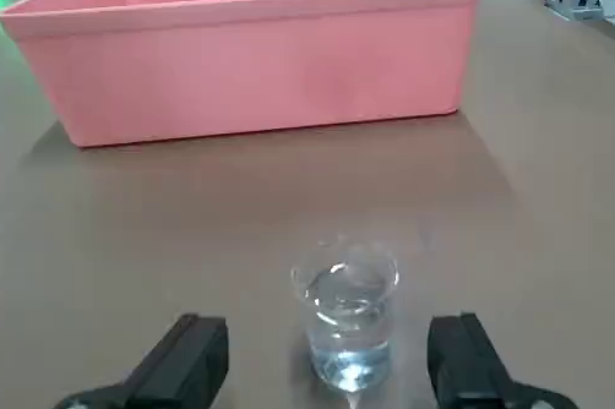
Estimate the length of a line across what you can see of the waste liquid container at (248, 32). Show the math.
True size ≈ 30.1 cm
Edges: (26, 59), (474, 17)
Size in the image = √((474 − 26)² + (59 − 17)²) = 450 px
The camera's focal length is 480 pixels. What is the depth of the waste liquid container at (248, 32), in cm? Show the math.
Distance = focal length × true size / size in the image = 480 × 30.1 / 450 = 32.1 cm
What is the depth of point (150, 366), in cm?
11.1
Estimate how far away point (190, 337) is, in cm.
12.6
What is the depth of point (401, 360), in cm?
19.4
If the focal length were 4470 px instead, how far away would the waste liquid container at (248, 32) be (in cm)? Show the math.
Distance = focal length × true size / size in the image = 4470 × 30.1 / 450 = 299.0 cm
